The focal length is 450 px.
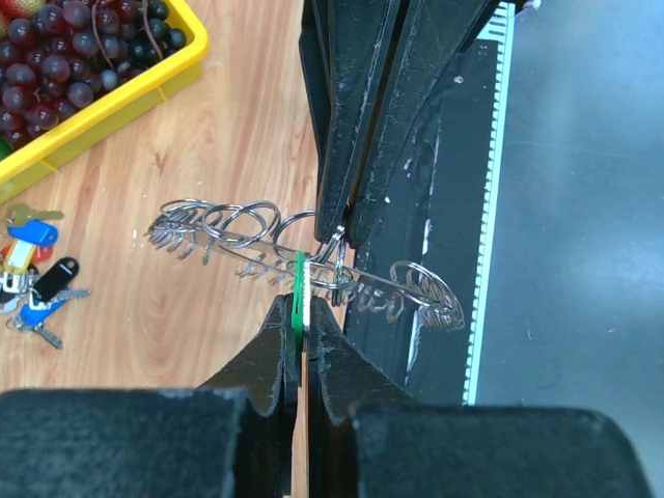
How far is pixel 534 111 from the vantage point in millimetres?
477

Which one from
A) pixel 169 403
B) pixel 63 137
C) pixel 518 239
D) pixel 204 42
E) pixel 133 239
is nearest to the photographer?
pixel 169 403

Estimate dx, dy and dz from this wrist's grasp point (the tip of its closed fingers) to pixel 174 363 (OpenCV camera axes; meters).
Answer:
(-0.135, 0.087, 0.256)

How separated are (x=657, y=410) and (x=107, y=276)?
53.7 centimetres

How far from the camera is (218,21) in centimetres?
46.3

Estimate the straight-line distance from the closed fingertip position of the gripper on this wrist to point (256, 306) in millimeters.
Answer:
281

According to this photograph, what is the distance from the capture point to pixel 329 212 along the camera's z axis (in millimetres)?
132

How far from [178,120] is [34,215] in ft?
0.54

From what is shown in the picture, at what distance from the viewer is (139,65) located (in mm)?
413

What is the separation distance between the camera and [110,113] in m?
0.38

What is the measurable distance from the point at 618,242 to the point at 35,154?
55.0 centimetres

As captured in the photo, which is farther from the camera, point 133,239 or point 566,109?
point 566,109

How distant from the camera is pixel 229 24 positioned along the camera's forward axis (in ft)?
1.52

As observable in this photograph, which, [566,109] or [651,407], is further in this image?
[566,109]

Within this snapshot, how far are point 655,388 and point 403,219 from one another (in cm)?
29.0

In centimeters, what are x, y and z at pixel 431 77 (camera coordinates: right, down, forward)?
(2.5, -4.3, 11.5)

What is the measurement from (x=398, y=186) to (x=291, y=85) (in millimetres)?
151

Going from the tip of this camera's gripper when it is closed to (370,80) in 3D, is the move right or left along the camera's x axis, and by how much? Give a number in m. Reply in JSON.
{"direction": "right", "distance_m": 0.020}

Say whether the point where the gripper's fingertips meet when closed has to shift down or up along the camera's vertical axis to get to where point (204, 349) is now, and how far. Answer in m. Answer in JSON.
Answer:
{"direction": "down", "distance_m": 0.074}

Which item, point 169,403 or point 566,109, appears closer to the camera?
point 169,403

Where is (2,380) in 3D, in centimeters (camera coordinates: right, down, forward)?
(-30.0, 12.0, 38.7)

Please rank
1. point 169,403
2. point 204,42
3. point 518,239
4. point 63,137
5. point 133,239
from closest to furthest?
1. point 169,403
2. point 63,137
3. point 204,42
4. point 133,239
5. point 518,239

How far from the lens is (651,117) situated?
488 millimetres

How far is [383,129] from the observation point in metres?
0.12

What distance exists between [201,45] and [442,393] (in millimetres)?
384

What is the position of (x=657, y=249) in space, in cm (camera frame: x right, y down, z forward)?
(32.6, 0.1, 46.5)

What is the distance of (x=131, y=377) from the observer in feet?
1.31
